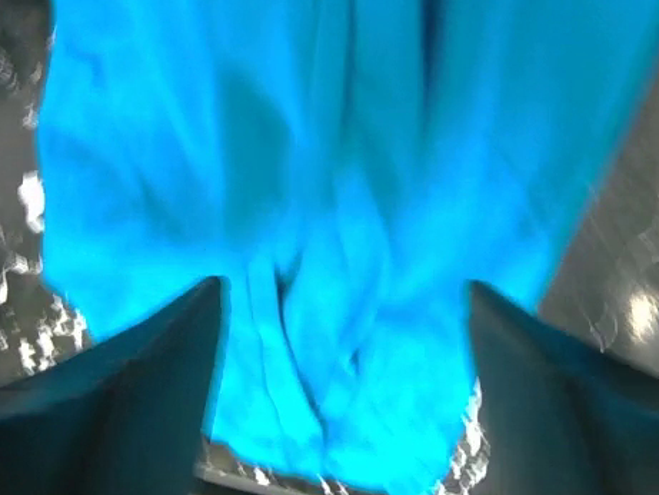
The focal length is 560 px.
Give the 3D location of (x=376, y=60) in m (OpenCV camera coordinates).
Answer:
(0.013, -0.052, 0.154)

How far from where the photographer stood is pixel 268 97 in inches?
6.49

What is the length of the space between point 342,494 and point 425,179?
0.223m

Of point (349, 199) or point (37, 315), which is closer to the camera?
point (349, 199)

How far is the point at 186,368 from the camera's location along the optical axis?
116 millimetres

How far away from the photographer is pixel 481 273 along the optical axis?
7.35 inches

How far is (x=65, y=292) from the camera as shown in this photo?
233mm

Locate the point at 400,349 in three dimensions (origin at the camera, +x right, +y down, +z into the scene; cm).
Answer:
(2.8, 3.9, 21.8)

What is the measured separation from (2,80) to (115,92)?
0.054m

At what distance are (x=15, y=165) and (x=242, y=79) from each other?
0.119 m

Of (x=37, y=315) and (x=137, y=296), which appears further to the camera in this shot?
(x=37, y=315)

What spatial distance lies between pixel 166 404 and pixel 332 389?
0.475 ft

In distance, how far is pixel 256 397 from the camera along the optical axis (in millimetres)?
253

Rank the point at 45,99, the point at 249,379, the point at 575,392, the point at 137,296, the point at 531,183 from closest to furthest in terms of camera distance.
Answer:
the point at 575,392 < the point at 531,183 < the point at 45,99 < the point at 137,296 < the point at 249,379

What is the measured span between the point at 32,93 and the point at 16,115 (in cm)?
1.4

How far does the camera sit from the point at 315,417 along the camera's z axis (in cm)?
25.3

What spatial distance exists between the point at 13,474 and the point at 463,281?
0.153 metres

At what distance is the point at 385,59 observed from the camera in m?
0.153

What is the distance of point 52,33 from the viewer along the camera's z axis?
0.593 ft

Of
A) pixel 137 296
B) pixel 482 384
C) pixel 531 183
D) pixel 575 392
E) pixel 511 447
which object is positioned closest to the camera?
pixel 575 392

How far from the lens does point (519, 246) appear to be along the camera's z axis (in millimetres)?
177

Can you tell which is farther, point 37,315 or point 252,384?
point 37,315

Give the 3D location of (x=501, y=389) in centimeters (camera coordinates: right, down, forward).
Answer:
(3.6, 2.9, 11.6)
